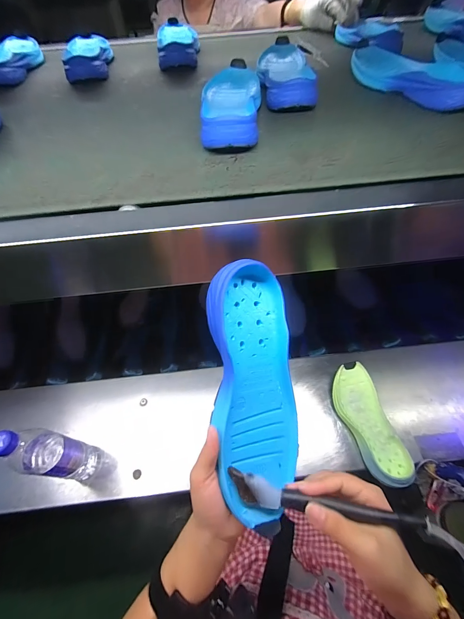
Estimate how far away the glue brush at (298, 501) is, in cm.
25.7
